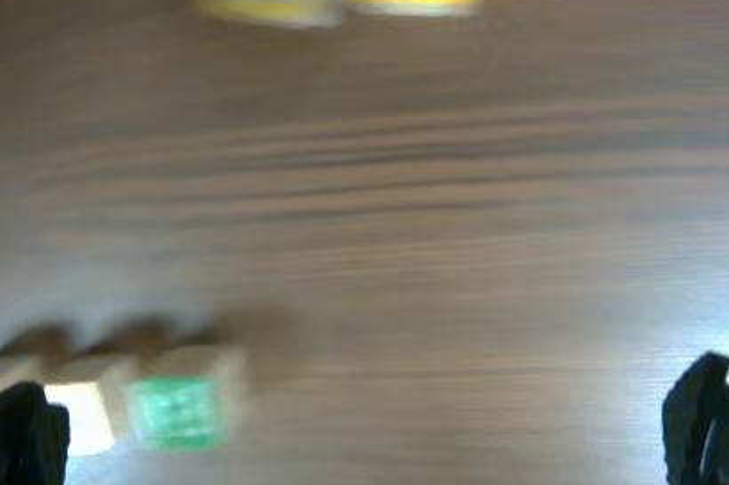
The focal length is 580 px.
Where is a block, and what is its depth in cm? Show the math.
Position in the image: (189, 398)
Edge pixels: (188, 347), (188, 448)
Size in the image = 448 - 347 = 101 px
Real size ≈ 4.1 cm
Distance = focal length · real size / size in the image = 580 · 4.1 / 101 = 23.5 cm
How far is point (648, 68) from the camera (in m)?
0.196
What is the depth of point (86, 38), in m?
0.238
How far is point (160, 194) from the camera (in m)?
0.244
